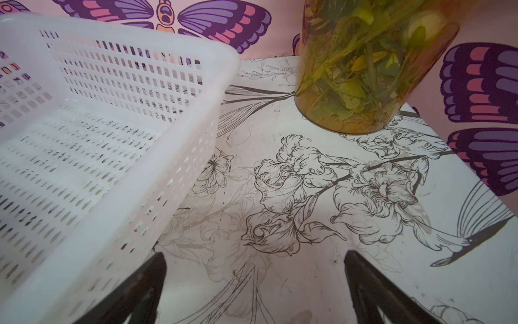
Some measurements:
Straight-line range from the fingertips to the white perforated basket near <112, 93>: 291 mm.
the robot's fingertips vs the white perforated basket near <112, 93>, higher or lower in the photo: Lower.
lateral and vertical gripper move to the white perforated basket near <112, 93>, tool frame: 202 mm to the left, 50 mm up.
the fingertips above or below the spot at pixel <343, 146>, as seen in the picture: Below.
